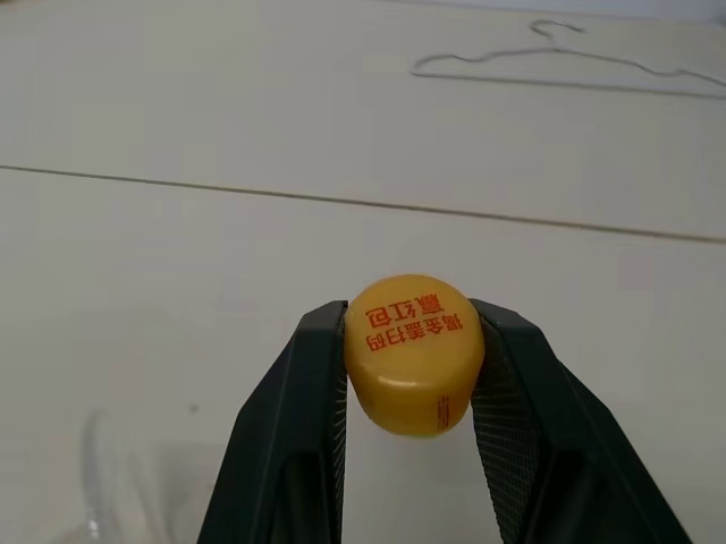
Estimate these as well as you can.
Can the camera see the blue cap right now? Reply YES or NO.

NO

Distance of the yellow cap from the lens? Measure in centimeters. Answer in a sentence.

From the viewpoint of this photo, the yellow cap is 7.7 cm away.

